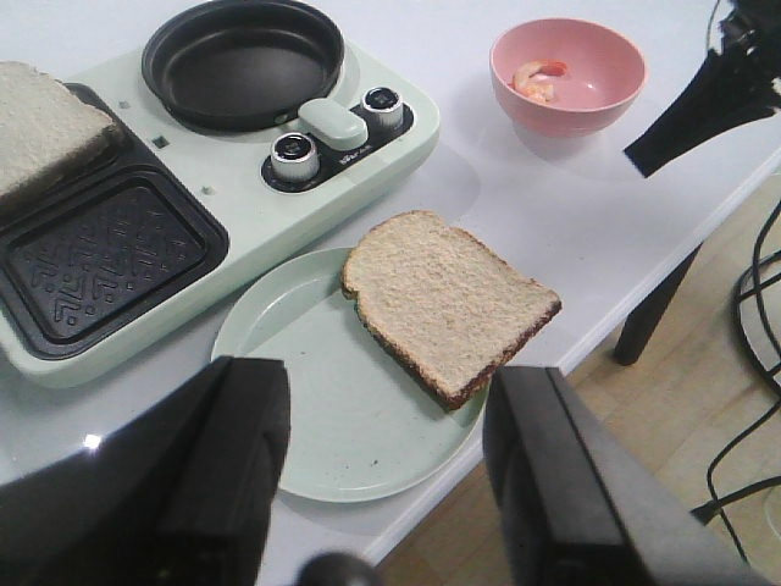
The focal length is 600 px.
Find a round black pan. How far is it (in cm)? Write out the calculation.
Position in the image: (232, 64)
Edges: (142, 65), (339, 65)
Apparent size = 339 - 142 = 197 px
True size ≈ 16.0 cm
Distance = focal length · true size / apparent size = 600 · 16.0 / 197 = 48.7 cm
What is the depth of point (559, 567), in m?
0.072
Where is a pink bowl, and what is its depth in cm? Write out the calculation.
Position in the image: (603, 79)
Edges: (492, 77), (644, 77)
Apparent size = 644 - 492 = 152 px
True size ≈ 13.3 cm
Distance = focal length · true size / apparent size = 600 · 13.3 / 152 = 52.5 cm
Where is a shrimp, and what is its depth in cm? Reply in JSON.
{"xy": [541, 90], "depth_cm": 56.7}
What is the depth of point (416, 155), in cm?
47.4
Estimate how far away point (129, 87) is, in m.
0.504
